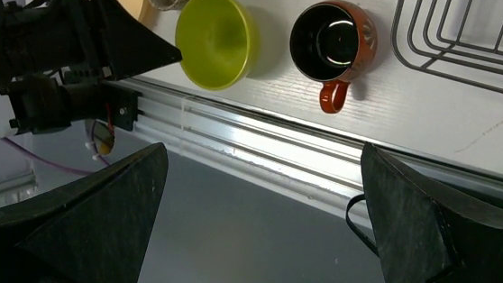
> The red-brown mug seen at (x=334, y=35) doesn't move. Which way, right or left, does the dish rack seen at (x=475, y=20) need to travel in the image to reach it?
Left.
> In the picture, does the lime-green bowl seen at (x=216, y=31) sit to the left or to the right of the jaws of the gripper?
Left.
